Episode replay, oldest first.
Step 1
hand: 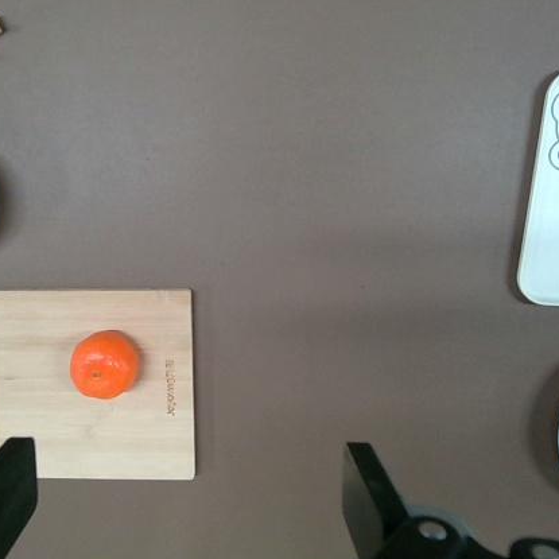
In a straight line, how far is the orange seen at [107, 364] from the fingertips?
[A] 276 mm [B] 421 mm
B
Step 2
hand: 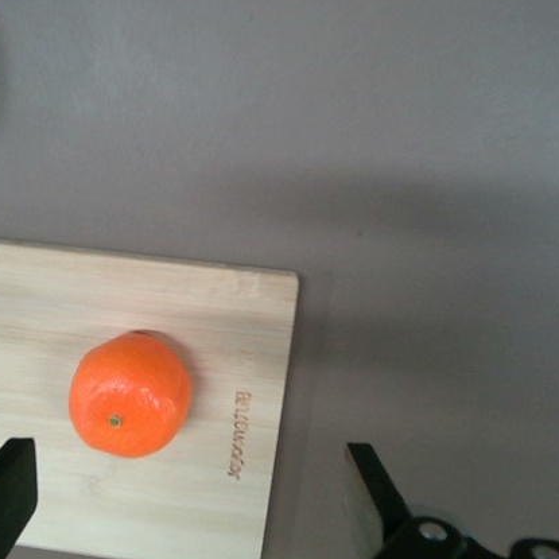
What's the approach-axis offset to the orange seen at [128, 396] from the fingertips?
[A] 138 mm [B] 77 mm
A
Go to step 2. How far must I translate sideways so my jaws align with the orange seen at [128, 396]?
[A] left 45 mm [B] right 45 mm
A
